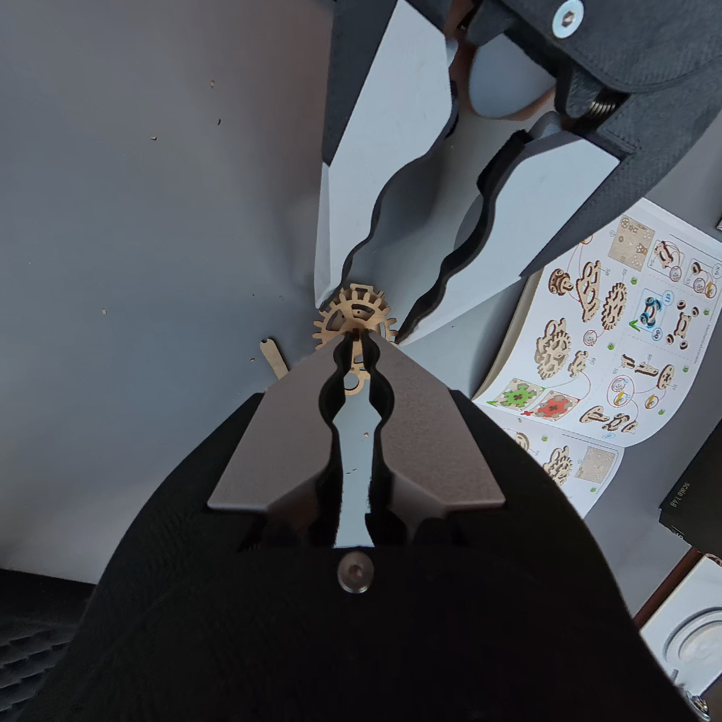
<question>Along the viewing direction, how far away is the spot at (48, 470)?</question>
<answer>The depth is 6.9 inches.</answer>
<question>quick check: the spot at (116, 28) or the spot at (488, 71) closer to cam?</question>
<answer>The spot at (488, 71) is closer to the camera.</answer>
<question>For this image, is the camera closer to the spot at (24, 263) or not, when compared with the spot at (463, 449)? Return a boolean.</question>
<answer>False</answer>
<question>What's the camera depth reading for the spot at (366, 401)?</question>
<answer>That's 7.6 inches.</answer>
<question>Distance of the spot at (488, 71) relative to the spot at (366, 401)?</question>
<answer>Just about 6.2 inches.</answer>
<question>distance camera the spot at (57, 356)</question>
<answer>It's 6.3 inches away.</answer>
